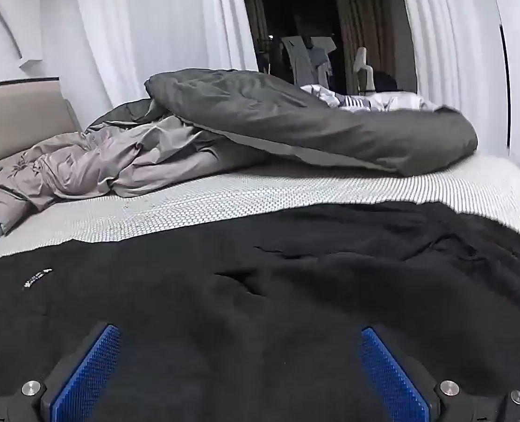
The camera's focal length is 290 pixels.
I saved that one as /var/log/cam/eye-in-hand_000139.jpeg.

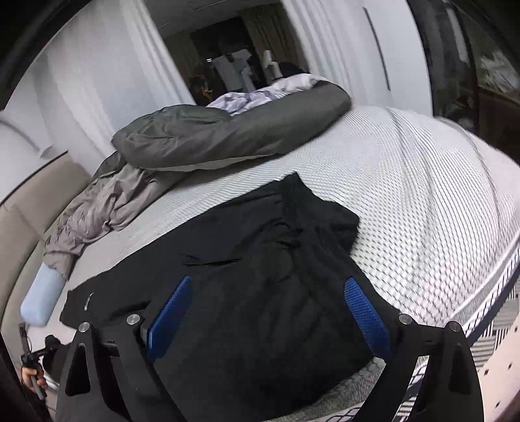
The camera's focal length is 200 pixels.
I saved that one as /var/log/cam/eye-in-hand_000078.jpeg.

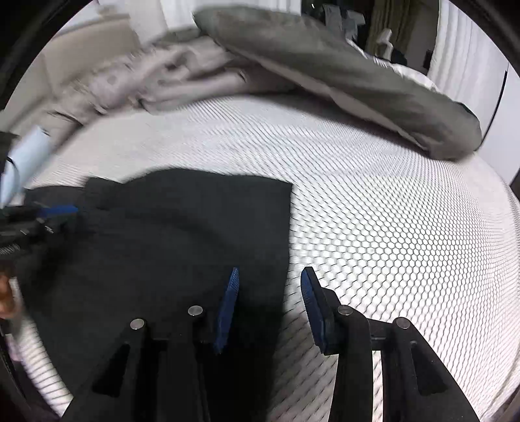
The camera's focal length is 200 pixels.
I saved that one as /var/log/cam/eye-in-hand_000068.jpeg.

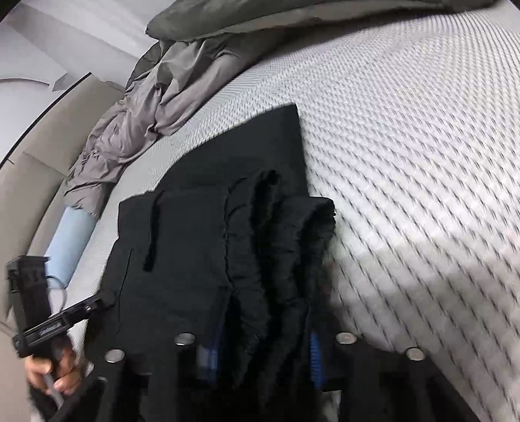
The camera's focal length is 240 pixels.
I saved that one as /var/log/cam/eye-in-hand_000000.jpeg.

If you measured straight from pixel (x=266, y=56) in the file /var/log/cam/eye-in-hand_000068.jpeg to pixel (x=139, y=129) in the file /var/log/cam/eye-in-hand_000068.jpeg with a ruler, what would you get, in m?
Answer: 0.34 meters.
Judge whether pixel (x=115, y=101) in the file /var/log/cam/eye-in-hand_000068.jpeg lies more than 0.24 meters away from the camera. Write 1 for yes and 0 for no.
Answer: 1
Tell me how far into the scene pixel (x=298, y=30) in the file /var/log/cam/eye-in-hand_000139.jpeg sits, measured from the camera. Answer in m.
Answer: 3.25 meters.
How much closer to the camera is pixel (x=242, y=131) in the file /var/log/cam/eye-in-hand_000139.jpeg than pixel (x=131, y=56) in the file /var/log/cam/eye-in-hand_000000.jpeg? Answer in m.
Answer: 0.64 meters.
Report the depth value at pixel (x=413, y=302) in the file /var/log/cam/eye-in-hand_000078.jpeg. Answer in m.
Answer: 0.15 meters.
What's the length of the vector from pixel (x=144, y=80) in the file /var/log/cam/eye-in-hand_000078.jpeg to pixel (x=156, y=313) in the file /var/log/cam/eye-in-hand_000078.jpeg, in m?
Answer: 1.90 meters.
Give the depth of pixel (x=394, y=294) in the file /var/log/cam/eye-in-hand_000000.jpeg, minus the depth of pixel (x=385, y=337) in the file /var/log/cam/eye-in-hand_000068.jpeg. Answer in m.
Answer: 0.03 meters.
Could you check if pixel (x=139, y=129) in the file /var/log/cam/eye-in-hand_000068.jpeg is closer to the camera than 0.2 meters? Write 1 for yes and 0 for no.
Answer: 0
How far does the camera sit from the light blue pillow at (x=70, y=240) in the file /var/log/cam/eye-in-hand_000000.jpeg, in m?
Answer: 0.76 meters.
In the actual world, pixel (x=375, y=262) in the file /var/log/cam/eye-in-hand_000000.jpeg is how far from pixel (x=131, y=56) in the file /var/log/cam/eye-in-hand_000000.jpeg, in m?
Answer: 2.04 meters.
